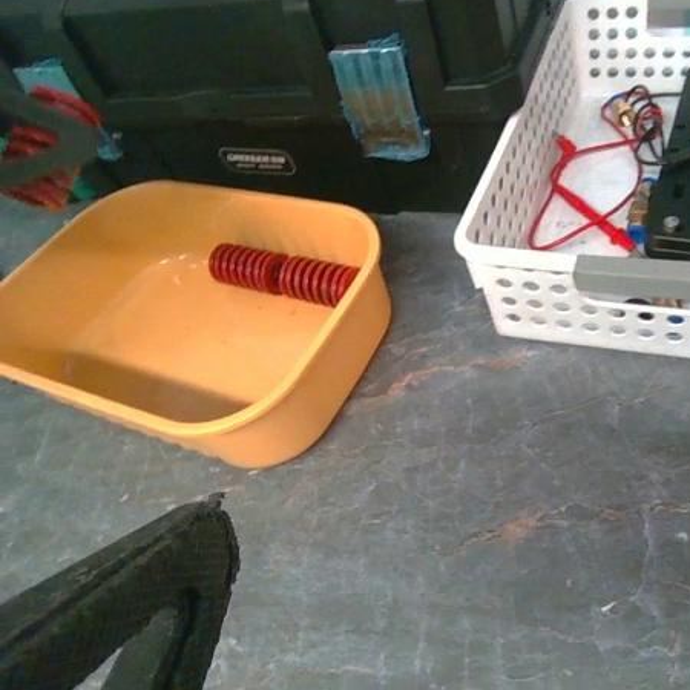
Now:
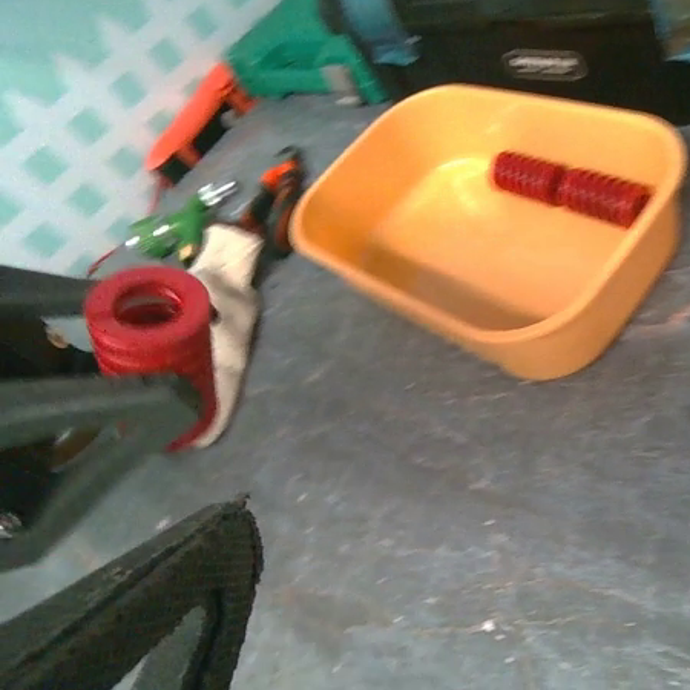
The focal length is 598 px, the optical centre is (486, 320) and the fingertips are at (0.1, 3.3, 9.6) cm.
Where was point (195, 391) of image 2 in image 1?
out of view
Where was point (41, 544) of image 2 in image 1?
out of view
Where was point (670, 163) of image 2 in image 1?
[370, 246]
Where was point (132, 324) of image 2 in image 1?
out of view
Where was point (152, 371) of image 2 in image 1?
out of view
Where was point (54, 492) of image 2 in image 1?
out of view
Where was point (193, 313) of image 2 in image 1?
out of view
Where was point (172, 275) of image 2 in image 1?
out of view
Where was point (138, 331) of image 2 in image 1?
out of view
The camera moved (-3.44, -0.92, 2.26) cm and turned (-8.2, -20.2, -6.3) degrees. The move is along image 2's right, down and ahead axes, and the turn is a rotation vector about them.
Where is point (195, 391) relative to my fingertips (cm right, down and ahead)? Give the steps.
Same point in image 1: out of view, so can't triangulate
Estimated depth ≈ 16.3 cm
Right of the camera = (x − centre x) × depth / focal length = (195 − 486) × 16.3 / 598 = -7.9 cm
Down from the camera = (y − centre y) × depth / focal length = (391 − 320) × 16.3 / 598 = 1.9 cm
Offset = (right, down, depth) − fingertips = (-7.9, 1.9, 16.3) − (0.1, 3.3, 9.6) = (-8.0, -1.4, 6.7) cm
Between the fingers? no
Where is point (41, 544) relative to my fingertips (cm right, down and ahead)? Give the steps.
Same point in image 1: out of view, so can't triangulate
Estimated depth ≈ 15.9 cm
Right of the camera ≈ -12.0 cm
Down from the camera ≈ 6.0 cm
Offset = (right, down, depth) − fingertips = (-12.0, 6.0, 15.9) − (0.1, 3.3, 9.6) = (-12.1, 2.7, 6.3) cm
Between the fingers? no
